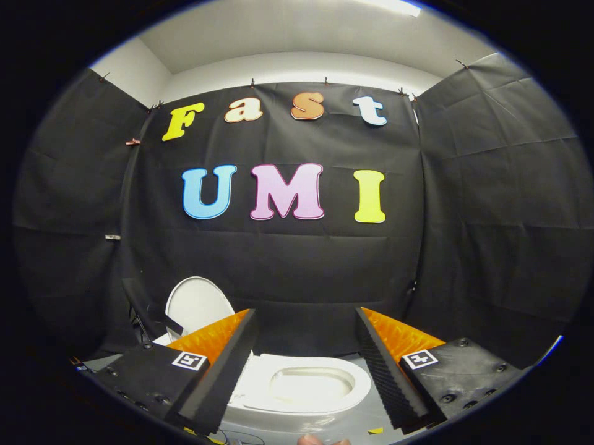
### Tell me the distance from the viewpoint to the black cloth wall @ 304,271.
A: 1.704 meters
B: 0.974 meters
B

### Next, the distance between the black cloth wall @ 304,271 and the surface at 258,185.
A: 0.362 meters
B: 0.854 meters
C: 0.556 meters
C

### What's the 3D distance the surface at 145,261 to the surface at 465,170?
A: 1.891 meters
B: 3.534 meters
A

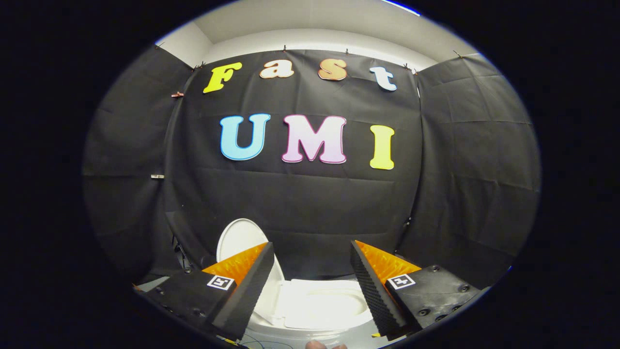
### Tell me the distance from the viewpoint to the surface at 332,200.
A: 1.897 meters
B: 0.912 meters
B

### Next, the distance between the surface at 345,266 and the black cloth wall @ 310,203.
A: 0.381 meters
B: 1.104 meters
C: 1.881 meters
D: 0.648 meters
D

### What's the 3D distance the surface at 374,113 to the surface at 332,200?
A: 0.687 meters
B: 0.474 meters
A

